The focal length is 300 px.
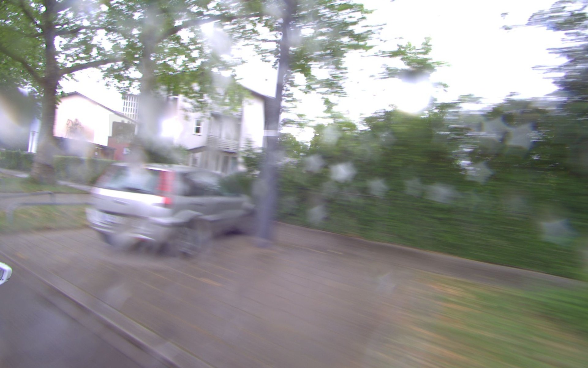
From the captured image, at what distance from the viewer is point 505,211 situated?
7.21 m

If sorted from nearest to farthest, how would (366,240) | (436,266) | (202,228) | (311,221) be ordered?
(202,228), (436,266), (366,240), (311,221)

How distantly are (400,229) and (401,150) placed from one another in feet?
7.30

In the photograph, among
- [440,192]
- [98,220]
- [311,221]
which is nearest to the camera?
[98,220]

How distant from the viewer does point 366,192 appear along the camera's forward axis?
9.17 metres

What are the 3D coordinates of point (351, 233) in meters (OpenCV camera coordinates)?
(1.70, 1.21, 9.14)

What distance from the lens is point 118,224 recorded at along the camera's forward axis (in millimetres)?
4745

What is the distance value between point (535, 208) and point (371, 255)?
12.8ft

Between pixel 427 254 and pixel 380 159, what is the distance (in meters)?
2.77

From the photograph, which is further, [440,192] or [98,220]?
[440,192]

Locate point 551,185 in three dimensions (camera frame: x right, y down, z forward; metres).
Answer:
(5.87, -0.16, 6.92)

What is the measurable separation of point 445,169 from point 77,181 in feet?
68.1

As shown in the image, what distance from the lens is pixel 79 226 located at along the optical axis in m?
6.62

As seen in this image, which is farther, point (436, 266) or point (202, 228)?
point (436, 266)

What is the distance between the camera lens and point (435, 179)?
26.8 ft

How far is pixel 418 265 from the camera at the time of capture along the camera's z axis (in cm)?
635

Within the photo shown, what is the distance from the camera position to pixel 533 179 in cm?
726

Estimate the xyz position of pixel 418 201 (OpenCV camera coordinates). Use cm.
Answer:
(336, 24, 822)

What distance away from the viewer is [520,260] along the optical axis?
22.9 ft

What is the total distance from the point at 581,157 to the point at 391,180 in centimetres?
406

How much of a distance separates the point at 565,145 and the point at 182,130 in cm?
2549

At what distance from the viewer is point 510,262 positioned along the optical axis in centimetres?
708

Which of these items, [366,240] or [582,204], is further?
[366,240]
